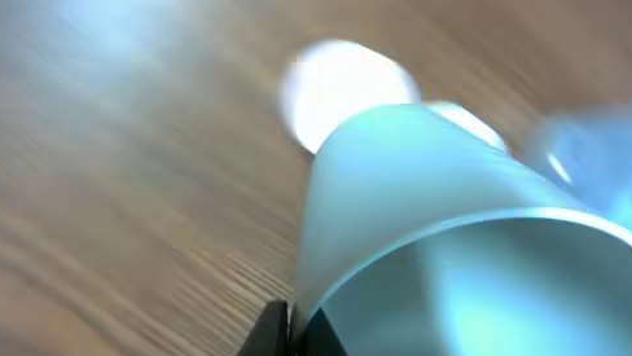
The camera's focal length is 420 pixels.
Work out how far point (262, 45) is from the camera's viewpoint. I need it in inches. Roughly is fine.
Roughly 13in.
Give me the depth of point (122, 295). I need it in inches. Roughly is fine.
Roughly 13in.
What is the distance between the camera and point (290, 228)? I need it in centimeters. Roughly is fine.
Roughly 36cm.
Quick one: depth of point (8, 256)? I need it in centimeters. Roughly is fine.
Roughly 31cm.
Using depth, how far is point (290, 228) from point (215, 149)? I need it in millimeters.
Roughly 91mm.
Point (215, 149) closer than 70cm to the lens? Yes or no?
Yes.
